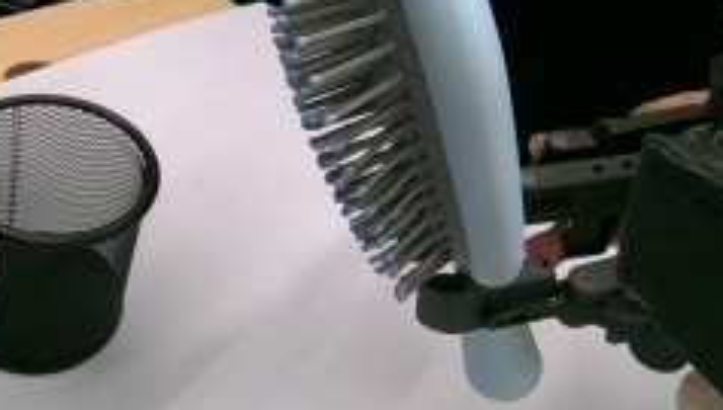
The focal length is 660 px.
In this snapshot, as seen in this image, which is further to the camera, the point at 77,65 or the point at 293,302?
the point at 77,65

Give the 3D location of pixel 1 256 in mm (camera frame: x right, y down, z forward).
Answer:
(-139, 20, 239)

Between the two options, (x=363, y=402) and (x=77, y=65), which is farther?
(x=77, y=65)

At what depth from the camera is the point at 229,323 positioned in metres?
0.357

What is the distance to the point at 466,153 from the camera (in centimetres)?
13.3

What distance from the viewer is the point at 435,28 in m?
0.121

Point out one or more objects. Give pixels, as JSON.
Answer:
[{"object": "black mesh cup", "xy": [59, 232]}]

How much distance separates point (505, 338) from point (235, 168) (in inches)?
9.72

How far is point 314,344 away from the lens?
14.51 inches

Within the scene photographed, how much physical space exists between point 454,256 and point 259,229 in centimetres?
26.4

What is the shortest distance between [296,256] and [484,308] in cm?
21.8

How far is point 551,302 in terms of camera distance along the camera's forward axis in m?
0.208

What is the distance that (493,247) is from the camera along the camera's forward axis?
0.510 ft

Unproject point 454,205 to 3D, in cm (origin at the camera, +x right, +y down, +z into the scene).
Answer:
(1.9, 0.0, 14.7)

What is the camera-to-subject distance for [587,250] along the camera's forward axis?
26.1 centimetres

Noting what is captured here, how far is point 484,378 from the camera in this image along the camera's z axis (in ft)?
0.879

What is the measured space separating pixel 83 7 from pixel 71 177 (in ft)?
0.998

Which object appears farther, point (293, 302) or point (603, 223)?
point (293, 302)
